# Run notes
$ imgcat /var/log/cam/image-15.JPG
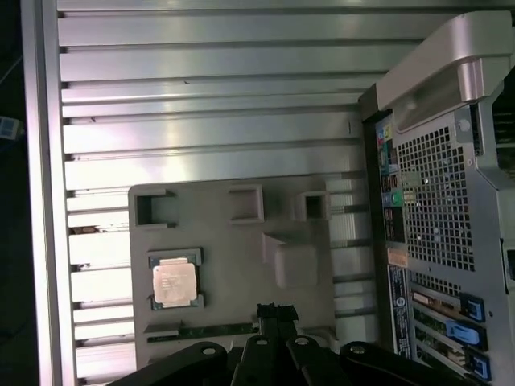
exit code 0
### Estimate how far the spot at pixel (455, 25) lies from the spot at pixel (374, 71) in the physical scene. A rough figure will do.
17 centimeters

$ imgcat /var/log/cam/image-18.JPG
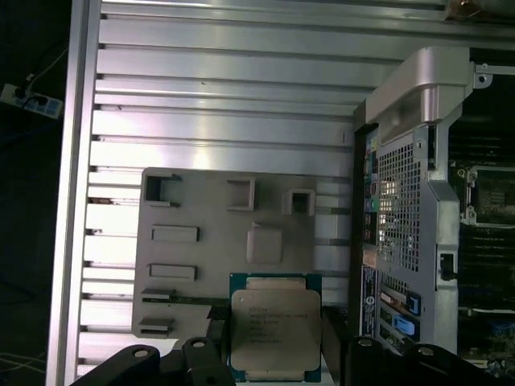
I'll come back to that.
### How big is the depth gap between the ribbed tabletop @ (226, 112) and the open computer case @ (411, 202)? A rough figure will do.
13 centimeters

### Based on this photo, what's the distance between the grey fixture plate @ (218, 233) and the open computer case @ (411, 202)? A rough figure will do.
22 centimeters

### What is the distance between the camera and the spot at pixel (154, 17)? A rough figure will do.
41 centimeters

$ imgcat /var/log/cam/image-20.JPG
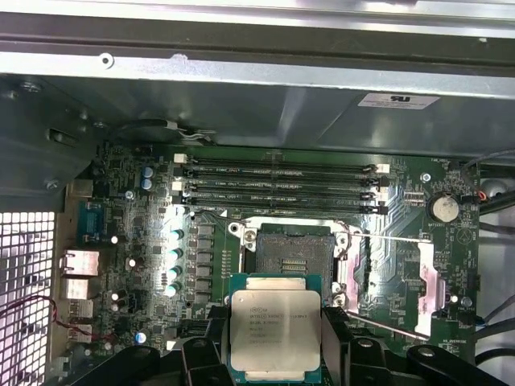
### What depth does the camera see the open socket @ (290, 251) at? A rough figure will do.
24 centimeters

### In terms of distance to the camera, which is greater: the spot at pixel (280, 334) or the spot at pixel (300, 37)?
the spot at pixel (280, 334)

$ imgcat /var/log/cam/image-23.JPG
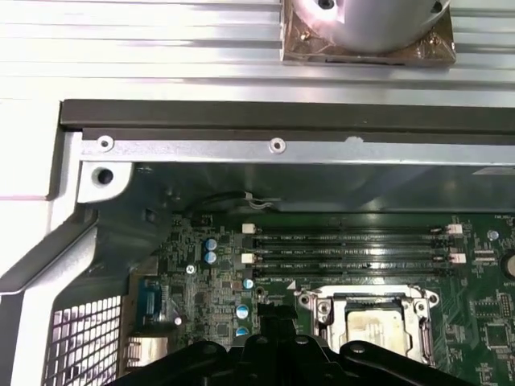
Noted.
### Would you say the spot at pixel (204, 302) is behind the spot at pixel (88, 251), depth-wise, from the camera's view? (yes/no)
yes

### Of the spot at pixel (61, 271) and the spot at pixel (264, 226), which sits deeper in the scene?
the spot at pixel (264, 226)

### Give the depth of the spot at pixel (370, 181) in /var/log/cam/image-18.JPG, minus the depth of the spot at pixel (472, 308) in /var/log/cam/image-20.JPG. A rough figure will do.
13 centimeters

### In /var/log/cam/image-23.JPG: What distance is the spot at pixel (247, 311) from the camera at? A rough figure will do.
23 centimeters

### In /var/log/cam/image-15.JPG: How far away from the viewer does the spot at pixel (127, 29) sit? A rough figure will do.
35 centimeters

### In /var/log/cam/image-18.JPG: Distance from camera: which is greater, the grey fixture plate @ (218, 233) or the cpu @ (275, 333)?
the grey fixture plate

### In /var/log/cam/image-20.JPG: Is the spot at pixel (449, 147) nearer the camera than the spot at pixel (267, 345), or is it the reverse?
the spot at pixel (267, 345)

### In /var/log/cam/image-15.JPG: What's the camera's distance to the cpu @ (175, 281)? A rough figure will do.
33 centimeters

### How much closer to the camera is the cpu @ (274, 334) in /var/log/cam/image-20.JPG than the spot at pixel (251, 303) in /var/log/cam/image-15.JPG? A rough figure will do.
20 centimeters

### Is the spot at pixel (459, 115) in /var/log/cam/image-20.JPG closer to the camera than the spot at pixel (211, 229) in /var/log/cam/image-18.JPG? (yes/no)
yes

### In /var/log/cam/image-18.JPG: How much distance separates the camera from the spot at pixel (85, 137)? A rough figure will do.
40 centimeters

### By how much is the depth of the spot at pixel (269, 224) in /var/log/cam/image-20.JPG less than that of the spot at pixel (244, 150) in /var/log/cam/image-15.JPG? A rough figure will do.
11 centimeters

